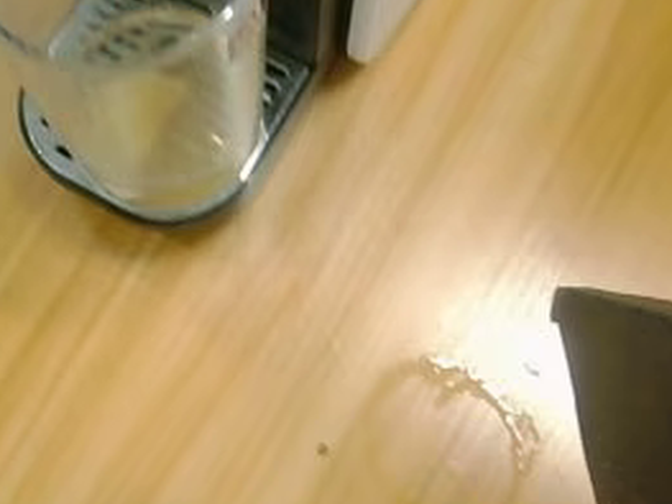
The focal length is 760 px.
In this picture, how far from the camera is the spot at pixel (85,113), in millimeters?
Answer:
~192 millimeters
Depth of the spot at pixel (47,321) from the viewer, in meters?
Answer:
~0.260 meters
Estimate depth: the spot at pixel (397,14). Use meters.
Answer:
~0.291 meters
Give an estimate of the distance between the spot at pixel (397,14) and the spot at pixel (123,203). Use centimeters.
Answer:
~12.0 centimeters
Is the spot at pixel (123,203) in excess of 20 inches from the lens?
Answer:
no
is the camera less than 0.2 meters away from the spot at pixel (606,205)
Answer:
no
